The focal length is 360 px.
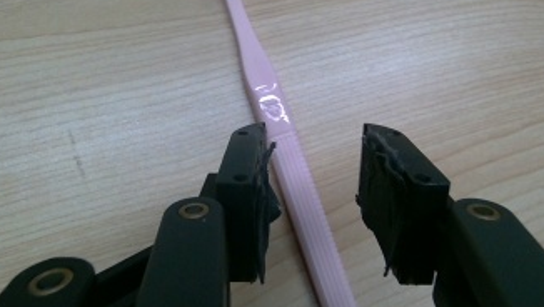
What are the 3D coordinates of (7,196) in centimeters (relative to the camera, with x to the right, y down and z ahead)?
(-9.0, 1.5, 12.5)

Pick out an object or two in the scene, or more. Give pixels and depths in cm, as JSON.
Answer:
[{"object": "toothbrush", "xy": [292, 174], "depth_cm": 13.9}]

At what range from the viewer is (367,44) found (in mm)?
150

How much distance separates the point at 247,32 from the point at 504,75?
0.114 metres

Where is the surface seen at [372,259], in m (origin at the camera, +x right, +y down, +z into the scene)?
(0.039, 0.041, 0.139)

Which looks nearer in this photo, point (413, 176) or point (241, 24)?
point (413, 176)

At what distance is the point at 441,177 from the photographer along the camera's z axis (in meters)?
0.075

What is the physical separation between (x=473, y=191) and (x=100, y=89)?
0.152 metres

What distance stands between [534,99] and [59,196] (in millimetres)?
197

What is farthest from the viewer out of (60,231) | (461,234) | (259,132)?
(60,231)

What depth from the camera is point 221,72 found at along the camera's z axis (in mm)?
140

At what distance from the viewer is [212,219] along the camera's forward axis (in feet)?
0.228

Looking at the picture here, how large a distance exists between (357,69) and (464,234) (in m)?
0.097

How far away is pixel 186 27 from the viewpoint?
0.460 ft

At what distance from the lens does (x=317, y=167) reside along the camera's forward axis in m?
0.140

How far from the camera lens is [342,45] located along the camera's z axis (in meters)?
0.148

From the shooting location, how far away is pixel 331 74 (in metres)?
0.146

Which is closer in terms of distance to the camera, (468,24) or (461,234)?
(461,234)
